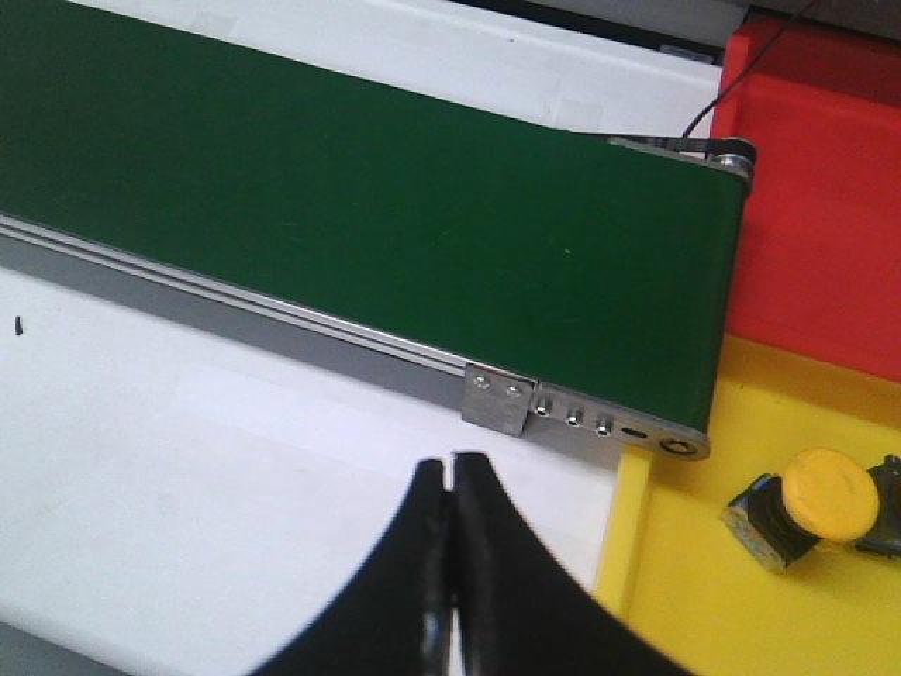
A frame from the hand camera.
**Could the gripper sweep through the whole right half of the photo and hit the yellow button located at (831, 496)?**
Yes

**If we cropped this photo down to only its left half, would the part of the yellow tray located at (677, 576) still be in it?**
No

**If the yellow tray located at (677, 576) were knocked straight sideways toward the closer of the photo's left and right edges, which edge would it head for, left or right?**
Right

